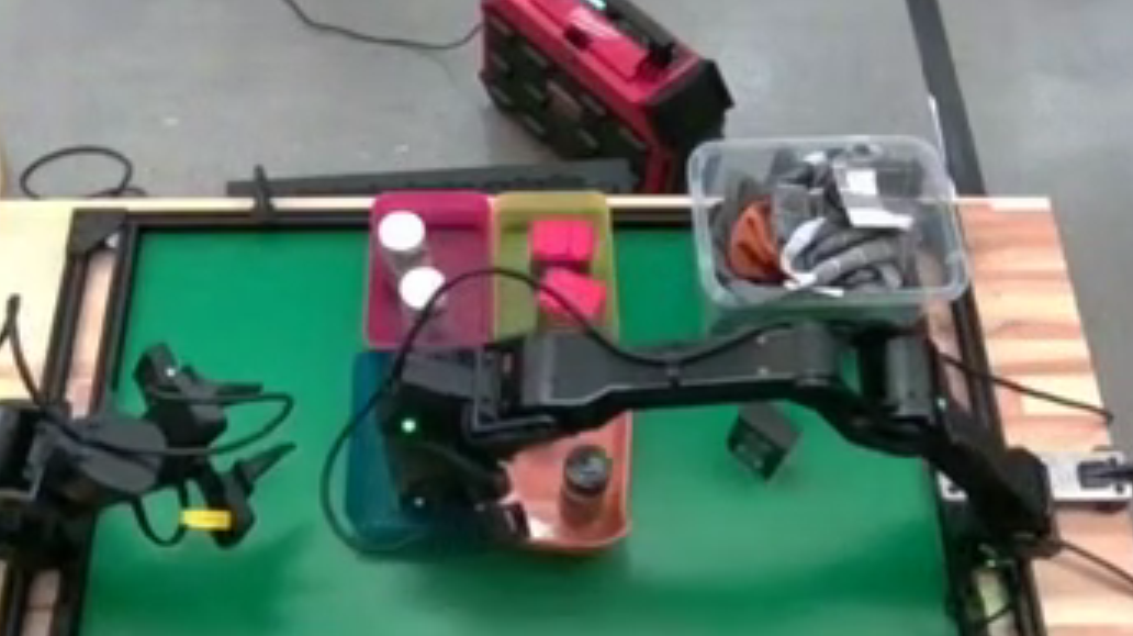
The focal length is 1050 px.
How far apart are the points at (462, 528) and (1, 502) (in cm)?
35.6
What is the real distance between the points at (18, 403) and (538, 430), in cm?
39.8
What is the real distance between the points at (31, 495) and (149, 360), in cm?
16.5
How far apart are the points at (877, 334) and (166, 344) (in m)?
0.57
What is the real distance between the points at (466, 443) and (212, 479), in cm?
21.7
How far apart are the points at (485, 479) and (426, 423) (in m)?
0.14
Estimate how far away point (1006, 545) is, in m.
0.92
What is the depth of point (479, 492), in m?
0.90
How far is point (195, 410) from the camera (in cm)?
81.8
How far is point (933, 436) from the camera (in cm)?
72.6
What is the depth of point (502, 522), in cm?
89.0
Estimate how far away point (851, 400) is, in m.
0.71
